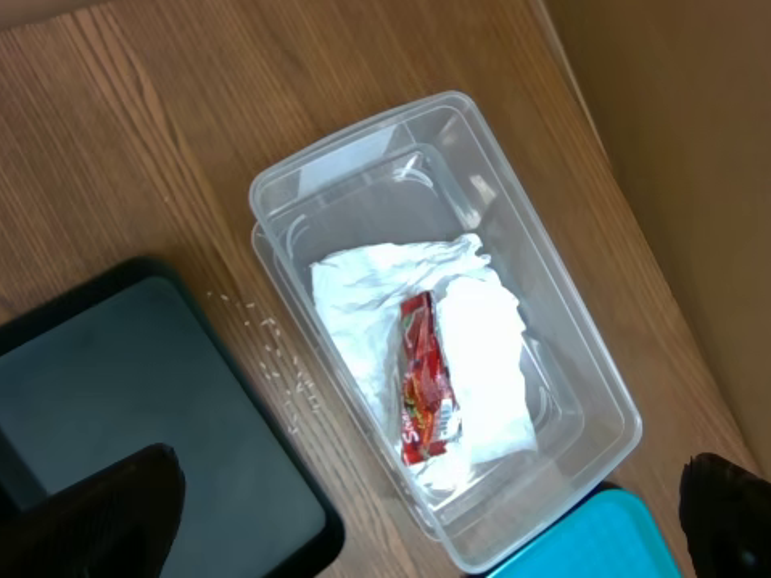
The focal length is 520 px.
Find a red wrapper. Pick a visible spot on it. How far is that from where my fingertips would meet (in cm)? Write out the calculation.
Where the fingertips would meet: pixel (430, 475), depth ≈ 9.5 cm
Red wrapper: pixel (430, 424), depth ≈ 41.0 cm
Ahead = object depth - fingertip depth = 41.0 - 9.5 = 31.5 cm
Right of the fingertips ≈ -0.3 cm
Down from the fingertips ≈ 7.2 cm
Total distance = √(ahead² + right² + down²) = √(31.5² + (-0.3)² + 7.2²) = 32.3 cm
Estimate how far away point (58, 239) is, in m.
0.390
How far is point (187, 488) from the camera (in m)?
0.399
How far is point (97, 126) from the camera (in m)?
0.405
